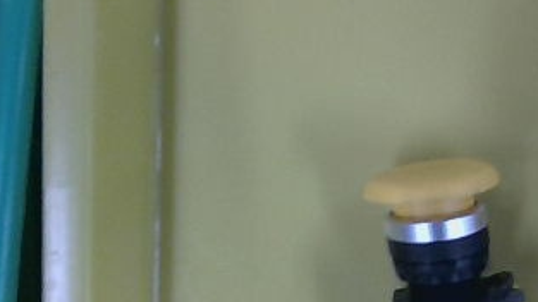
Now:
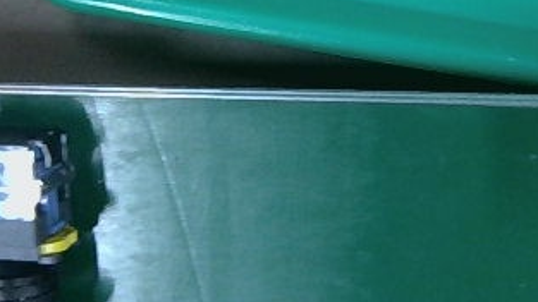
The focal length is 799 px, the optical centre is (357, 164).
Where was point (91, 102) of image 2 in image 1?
out of view
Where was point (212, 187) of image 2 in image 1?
out of view
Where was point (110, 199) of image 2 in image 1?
out of view
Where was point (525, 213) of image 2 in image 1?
out of view
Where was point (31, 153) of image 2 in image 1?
out of view
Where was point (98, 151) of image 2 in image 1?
out of view
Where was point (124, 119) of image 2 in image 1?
out of view
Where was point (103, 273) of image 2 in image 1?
out of view
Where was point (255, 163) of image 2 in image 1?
out of view
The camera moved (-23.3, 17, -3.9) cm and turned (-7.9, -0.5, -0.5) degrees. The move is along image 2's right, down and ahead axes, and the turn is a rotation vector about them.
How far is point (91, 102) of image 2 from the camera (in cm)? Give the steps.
Same point in image 1: out of view, so can't triangulate
Depth by eye ≈ 27.3 cm
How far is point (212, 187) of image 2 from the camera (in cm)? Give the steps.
Same point in image 1: out of view, so can't triangulate
Depth by eye ≈ 27.8 cm
